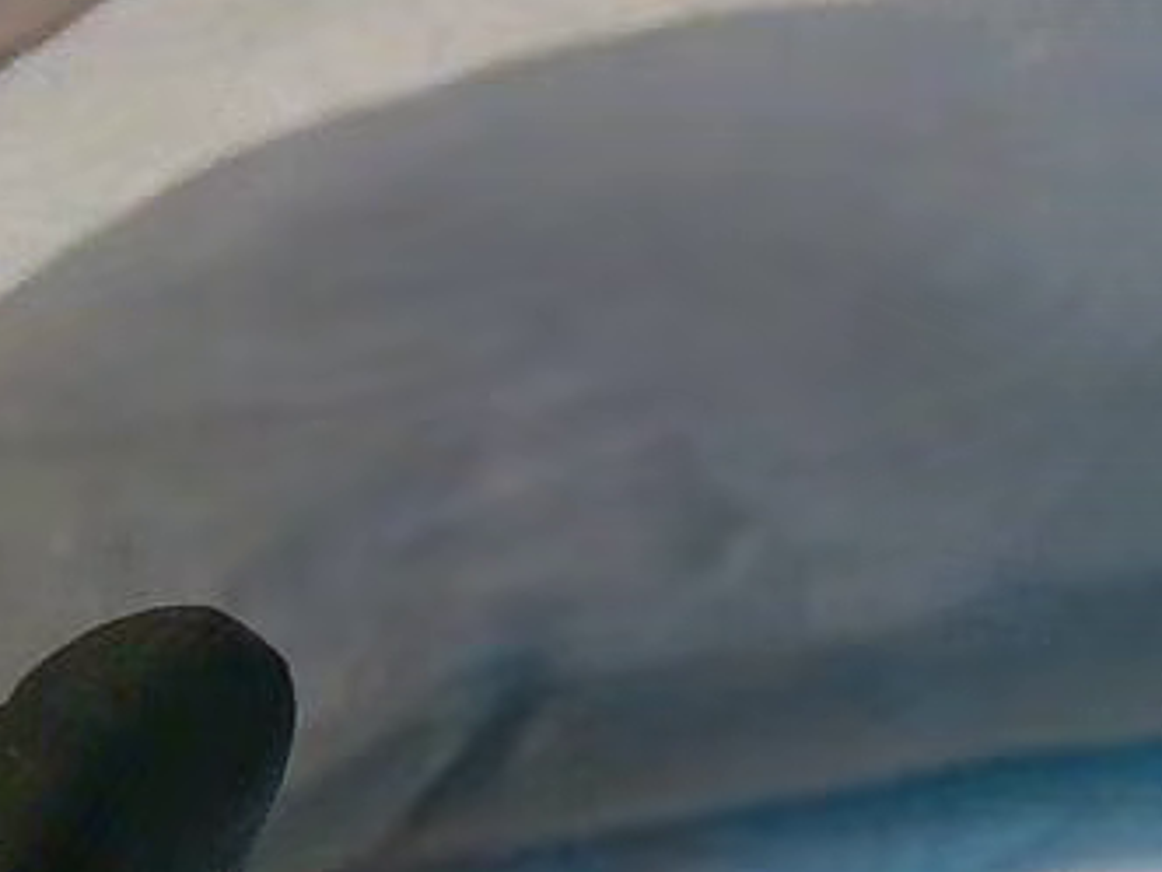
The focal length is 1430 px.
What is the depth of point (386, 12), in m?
0.826
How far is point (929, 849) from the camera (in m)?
0.337
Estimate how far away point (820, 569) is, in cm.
25.5
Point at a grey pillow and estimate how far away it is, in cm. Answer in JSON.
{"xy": [747, 411], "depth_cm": 25.4}
